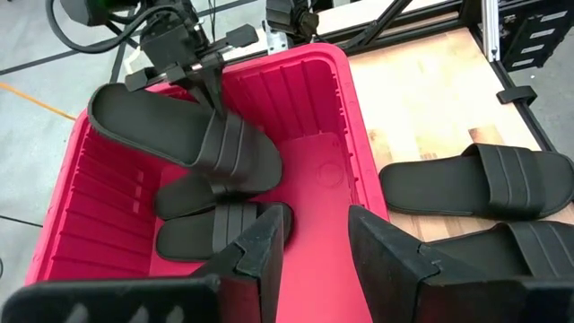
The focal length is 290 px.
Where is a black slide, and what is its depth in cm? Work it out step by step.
Location: (503, 183)
Edges: (474, 215), (479, 144)
Apparent span = sqrt((479 - 474)^2 + (215 - 144)^2) = 71 px
Actual span: about 11.0 cm
Distance from the camera = focal length * actual span / apparent span = 290 * 11.0 / 71 = 44.9 cm
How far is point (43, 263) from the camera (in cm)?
36.0
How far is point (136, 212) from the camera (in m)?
0.536
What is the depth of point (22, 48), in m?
2.743
